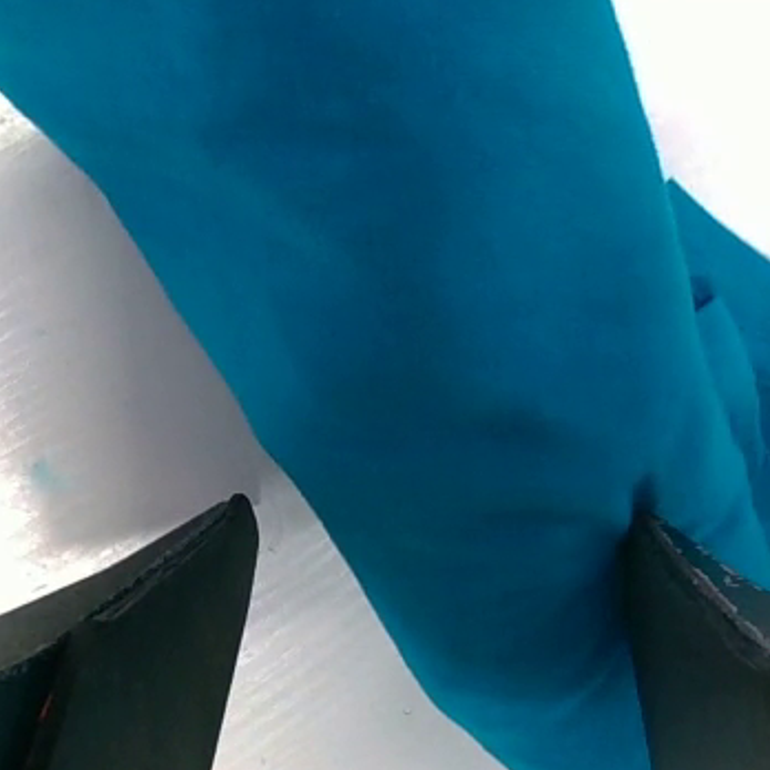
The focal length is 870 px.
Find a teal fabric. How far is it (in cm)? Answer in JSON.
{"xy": [352, 113], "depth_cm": 11.2}
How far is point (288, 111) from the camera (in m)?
0.111
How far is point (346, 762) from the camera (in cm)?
19.1
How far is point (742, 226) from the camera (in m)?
0.168
